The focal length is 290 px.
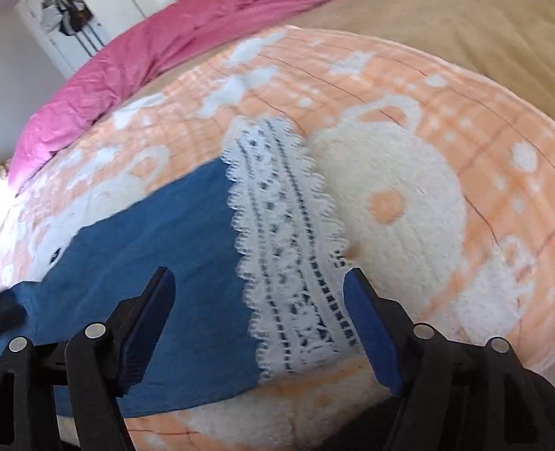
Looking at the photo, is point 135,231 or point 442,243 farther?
point 135,231

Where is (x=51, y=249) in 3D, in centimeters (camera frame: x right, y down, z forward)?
(-37.5, 5.1, 37.6)

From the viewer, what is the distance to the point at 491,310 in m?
0.12

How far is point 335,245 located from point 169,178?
0.789 feet

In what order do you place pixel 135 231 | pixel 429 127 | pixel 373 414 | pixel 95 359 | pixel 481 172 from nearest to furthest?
pixel 95 359 → pixel 373 414 → pixel 481 172 → pixel 429 127 → pixel 135 231

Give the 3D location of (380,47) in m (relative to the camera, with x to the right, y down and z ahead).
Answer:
(0.141, -0.231, 0.315)

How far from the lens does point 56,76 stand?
7.782ft

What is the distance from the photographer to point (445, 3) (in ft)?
1.16

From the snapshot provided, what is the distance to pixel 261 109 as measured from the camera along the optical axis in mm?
331

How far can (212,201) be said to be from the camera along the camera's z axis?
0.23m

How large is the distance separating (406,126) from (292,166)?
0.10 m

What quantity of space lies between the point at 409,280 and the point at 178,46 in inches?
33.96

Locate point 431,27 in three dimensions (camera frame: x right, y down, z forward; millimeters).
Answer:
(235, -281, 308)

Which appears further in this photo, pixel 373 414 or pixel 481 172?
pixel 481 172

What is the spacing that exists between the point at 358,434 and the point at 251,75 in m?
0.46

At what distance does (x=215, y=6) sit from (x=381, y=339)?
35.48 inches

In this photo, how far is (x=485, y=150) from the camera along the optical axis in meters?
0.16

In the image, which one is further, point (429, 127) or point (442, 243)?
point (429, 127)

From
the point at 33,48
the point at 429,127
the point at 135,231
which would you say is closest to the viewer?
the point at 429,127

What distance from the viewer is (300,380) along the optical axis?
0.483ft

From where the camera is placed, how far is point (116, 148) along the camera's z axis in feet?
1.59

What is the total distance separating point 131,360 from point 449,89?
0.990 feet

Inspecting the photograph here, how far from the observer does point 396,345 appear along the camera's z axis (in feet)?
0.23
